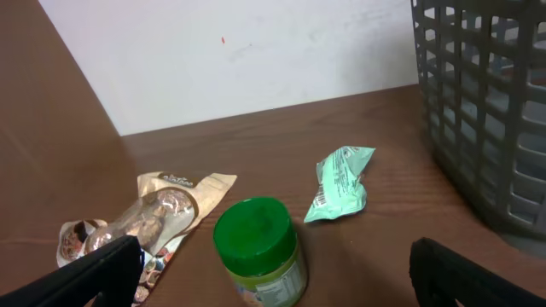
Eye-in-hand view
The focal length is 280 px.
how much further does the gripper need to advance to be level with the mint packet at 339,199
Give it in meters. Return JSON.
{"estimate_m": 0.171}
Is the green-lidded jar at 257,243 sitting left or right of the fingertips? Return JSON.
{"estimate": "left"}
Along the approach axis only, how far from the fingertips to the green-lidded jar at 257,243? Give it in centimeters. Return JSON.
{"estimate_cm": 9.0}
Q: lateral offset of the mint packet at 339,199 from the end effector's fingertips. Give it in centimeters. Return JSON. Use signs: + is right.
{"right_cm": 6.9}
